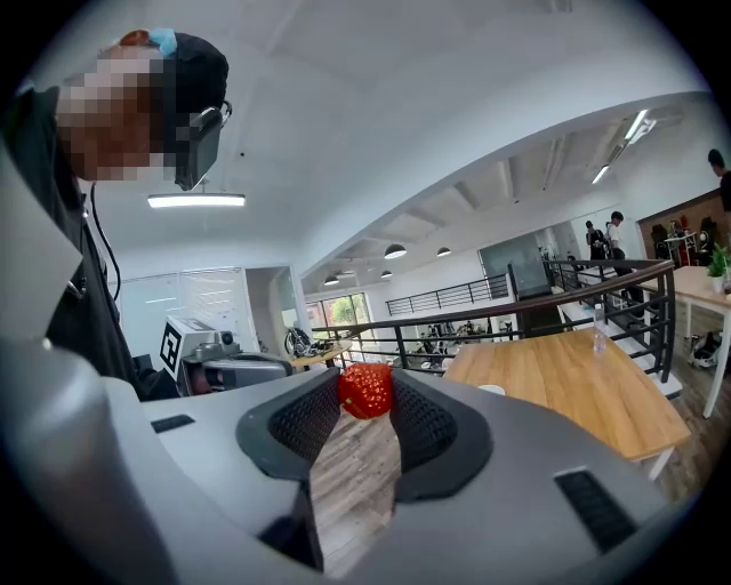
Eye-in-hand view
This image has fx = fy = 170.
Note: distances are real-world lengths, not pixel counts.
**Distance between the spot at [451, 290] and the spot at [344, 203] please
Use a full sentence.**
The distance separating the spot at [451, 290] and the spot at [344, 203] is roughly 5.16 m.

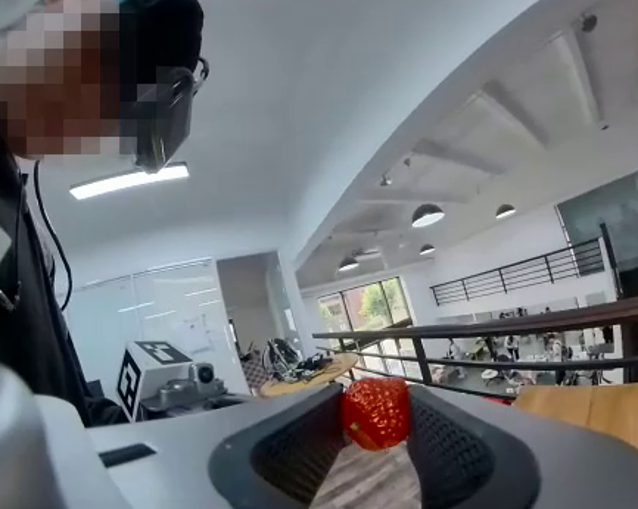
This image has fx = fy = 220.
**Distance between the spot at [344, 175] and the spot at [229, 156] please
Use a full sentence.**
The distance separating the spot at [344, 175] and the spot at [229, 156] is roughly 1.77 m.

